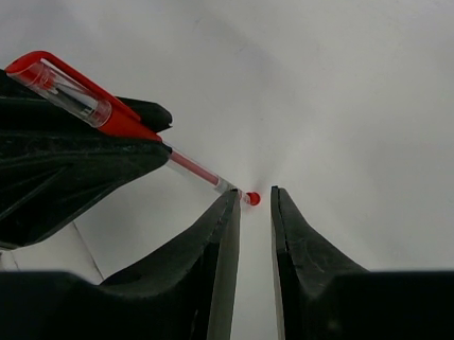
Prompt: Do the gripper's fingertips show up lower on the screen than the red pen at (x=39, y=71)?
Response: yes

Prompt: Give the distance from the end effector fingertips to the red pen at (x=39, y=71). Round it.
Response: 8 centimeters

